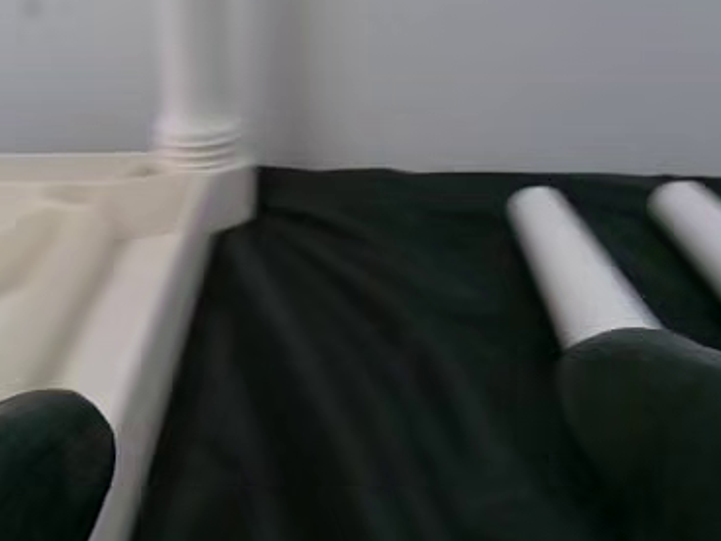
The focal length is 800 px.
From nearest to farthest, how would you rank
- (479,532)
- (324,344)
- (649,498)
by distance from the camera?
(649,498) < (479,532) < (324,344)

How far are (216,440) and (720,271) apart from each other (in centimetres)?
25.1

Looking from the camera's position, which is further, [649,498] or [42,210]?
[42,210]

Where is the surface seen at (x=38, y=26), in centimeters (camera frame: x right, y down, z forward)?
(-20.7, -15.7, 49.4)

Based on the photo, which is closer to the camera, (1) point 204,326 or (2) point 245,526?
(2) point 245,526

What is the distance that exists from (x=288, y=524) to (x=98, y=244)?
195 millimetres

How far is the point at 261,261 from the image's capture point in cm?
42.9

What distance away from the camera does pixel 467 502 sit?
25.9cm

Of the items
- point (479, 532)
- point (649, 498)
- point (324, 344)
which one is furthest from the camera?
point (324, 344)

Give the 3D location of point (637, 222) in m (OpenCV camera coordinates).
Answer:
(0.160, -0.027, 0.482)

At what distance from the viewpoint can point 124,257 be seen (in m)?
0.392

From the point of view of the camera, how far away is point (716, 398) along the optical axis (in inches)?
3.07

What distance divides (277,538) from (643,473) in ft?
0.587

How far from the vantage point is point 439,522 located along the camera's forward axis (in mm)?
251

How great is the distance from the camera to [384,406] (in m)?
0.308

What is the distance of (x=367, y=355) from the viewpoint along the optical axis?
0.343 m

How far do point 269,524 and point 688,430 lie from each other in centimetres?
19.1

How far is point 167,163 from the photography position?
17.37 inches

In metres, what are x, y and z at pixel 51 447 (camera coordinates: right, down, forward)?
(-0.032, 0.019, 0.078)

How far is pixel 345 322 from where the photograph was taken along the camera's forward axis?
371 millimetres

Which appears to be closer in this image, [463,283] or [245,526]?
[245,526]

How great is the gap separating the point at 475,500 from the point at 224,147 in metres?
0.262
